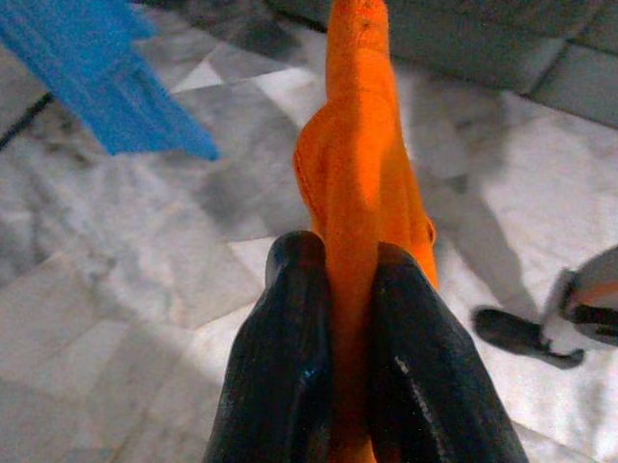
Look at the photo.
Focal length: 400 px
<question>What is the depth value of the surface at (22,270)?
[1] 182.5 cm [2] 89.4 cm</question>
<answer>2</answer>
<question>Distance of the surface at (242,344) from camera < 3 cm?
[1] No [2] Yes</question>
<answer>1</answer>
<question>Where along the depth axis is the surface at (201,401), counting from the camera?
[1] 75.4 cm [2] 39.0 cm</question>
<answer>1</answer>
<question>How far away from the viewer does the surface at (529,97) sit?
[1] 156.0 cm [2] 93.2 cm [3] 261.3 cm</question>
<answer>2</answer>
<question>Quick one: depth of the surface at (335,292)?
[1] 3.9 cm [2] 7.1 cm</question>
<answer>2</answer>
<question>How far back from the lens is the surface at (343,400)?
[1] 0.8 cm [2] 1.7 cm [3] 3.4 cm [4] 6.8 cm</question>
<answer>4</answer>
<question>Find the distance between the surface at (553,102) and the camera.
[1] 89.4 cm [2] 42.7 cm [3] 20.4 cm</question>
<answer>1</answer>
